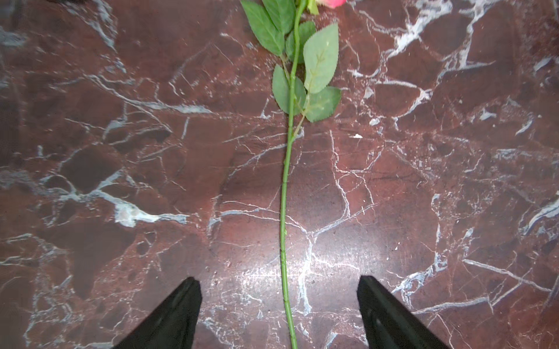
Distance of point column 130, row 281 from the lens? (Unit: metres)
0.189 m
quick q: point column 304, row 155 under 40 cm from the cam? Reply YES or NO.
YES
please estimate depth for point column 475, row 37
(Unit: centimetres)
25.0 cm
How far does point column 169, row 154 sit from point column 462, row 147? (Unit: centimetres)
34.4 cm
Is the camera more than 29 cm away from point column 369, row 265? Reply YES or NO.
NO
